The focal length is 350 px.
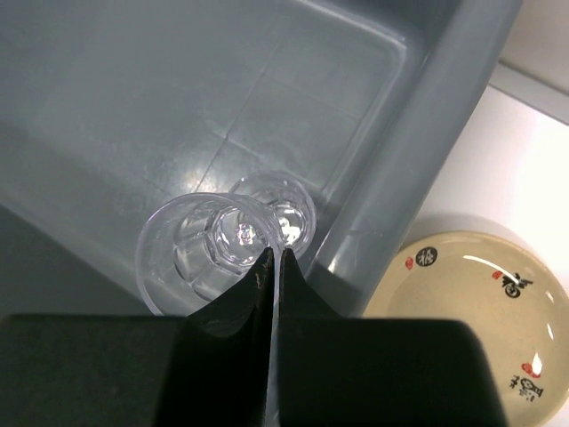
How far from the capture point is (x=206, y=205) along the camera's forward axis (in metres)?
0.213

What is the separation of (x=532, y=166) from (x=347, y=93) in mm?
160

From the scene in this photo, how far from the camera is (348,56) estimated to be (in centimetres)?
30.2

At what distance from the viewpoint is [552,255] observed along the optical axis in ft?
0.871

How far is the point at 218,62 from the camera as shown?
321 mm

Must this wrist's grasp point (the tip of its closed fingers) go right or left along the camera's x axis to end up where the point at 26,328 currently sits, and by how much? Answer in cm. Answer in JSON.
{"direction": "left", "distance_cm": 2.0}

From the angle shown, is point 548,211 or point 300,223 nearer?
point 300,223

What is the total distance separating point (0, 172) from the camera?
0.346 metres

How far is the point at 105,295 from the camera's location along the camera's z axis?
28.3cm

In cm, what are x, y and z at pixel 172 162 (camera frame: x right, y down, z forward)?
(-10.9, -4.4, 31.7)

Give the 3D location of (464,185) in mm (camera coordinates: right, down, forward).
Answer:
(139, -21, 281)

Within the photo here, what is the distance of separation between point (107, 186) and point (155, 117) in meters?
0.079

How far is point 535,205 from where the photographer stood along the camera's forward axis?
271 millimetres

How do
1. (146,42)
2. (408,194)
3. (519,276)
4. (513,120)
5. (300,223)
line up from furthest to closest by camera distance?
(146,42)
(513,120)
(519,276)
(300,223)
(408,194)

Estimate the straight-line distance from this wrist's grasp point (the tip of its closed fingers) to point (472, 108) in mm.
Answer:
105

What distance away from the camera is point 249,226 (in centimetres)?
21.6

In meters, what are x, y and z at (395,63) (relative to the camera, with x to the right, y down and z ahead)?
(0.087, -0.125, 0.294)

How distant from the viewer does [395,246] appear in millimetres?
150

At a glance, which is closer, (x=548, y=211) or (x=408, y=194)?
(x=408, y=194)

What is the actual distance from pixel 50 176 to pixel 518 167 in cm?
42.2

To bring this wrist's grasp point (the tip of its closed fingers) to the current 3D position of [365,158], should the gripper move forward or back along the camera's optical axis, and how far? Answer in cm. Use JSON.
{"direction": "forward", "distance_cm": 13.3}

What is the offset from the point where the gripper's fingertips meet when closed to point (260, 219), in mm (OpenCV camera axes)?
(-14, -14, 66)

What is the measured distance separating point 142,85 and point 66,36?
0.108m

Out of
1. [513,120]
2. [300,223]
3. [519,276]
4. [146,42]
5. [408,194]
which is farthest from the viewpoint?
[146,42]

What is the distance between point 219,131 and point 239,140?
22 mm

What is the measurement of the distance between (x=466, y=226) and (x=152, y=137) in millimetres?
285

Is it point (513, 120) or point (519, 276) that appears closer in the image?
point (519, 276)
